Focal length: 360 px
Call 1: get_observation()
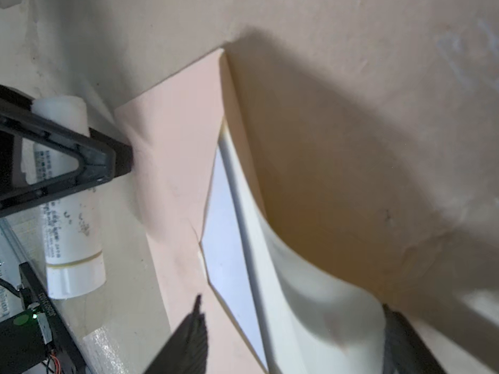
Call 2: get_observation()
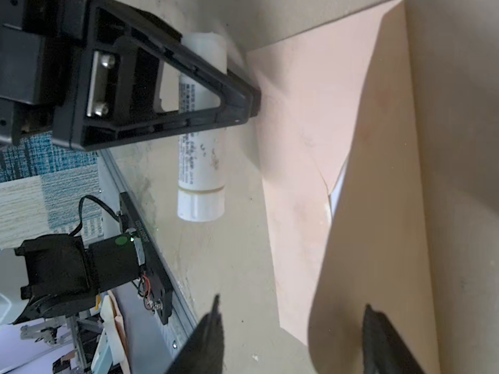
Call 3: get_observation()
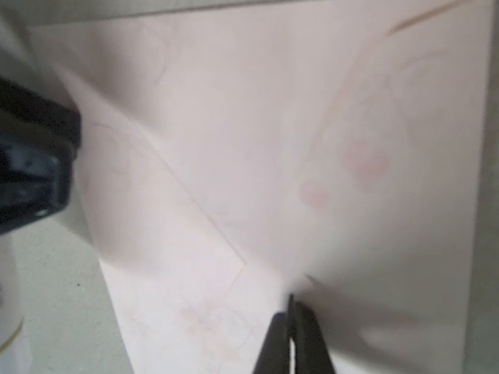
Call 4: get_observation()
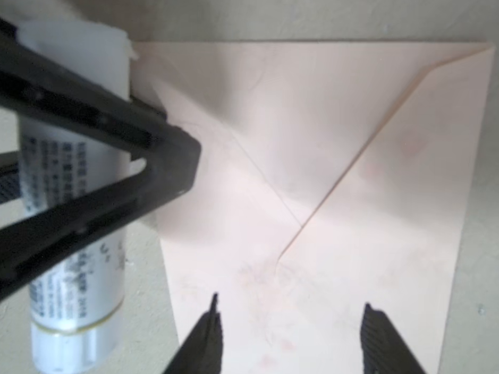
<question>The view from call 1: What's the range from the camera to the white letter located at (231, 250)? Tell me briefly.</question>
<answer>Its depth is about 0.161 m.</answer>
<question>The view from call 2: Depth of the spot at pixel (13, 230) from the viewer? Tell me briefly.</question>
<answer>0.794 m.</answer>
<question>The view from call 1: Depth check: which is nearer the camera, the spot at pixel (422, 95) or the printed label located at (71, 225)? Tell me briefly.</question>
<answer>The spot at pixel (422, 95), it seems.</answer>
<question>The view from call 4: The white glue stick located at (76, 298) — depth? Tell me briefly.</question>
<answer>0.107 m, roughly.</answer>
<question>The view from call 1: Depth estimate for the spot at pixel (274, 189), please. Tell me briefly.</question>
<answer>Somewhere near 0.131 m.</answer>
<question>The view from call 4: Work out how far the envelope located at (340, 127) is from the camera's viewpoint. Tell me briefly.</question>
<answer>Around 0.110 m.</answer>
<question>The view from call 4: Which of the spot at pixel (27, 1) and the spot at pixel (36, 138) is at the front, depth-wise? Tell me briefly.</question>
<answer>That would be the spot at pixel (36, 138).</answer>
